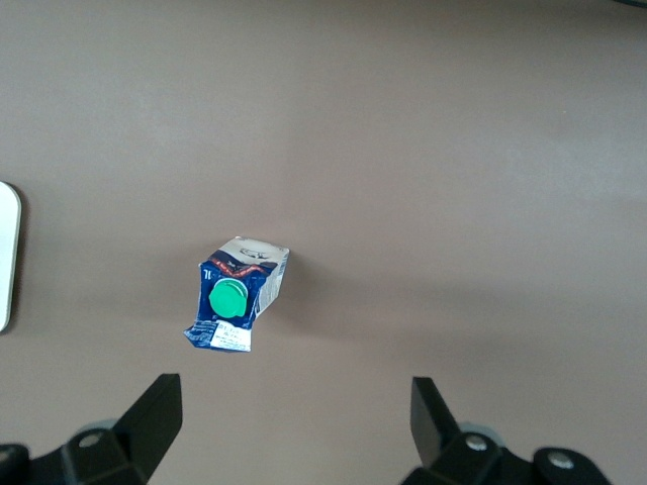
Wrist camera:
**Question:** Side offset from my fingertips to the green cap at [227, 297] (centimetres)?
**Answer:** To be in line with the green cap at [227, 297], the fingertips should slide 7.3 cm left.

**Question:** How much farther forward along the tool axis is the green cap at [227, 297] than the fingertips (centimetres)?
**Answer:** Only counting the approach direction, the green cap at [227, 297] is forward of the fingertip plane by 18.1 cm.

